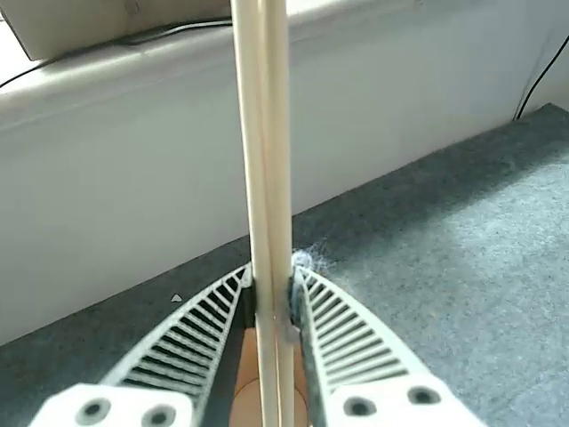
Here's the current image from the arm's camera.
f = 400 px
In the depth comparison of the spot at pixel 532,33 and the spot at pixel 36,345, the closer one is the spot at pixel 36,345.
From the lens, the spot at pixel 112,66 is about 31 centimeters away.
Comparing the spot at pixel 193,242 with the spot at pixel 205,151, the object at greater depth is the spot at pixel 193,242.
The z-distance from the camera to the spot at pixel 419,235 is 49 centimeters.
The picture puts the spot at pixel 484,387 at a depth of 36 centimeters.
